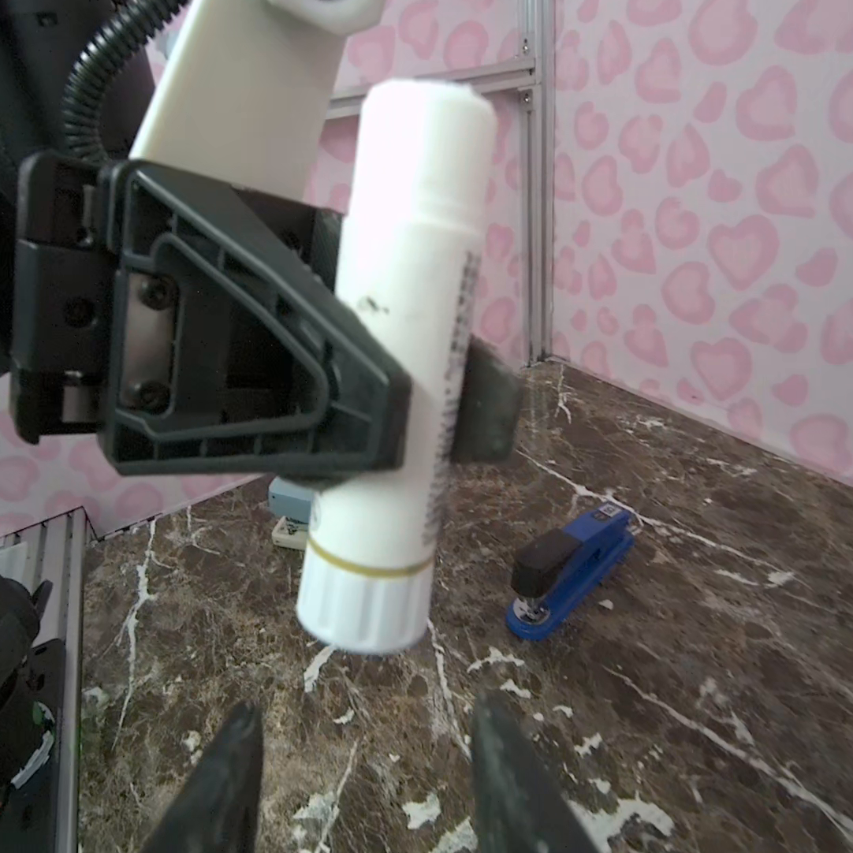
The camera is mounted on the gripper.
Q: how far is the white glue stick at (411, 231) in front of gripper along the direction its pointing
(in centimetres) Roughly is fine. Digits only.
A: 2
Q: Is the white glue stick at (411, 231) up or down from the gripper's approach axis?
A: up
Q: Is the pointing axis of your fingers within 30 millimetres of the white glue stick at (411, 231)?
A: no
